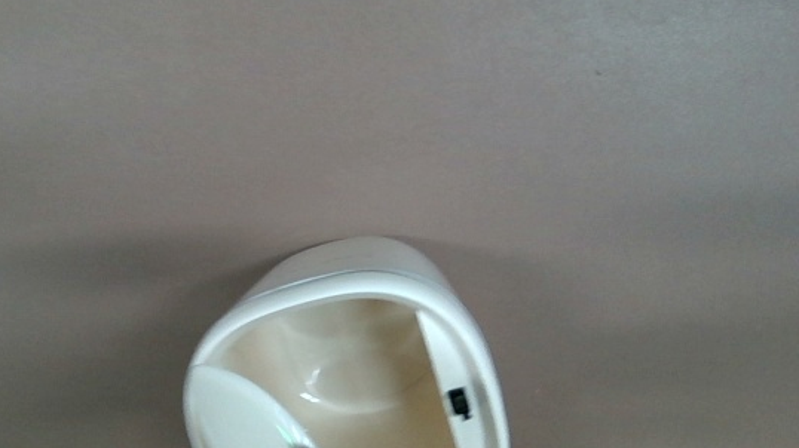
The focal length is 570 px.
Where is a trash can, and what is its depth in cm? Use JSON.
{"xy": [370, 407], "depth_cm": 34.8}
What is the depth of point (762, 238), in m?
0.327
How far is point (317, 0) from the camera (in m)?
0.316
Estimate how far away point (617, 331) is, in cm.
34.7
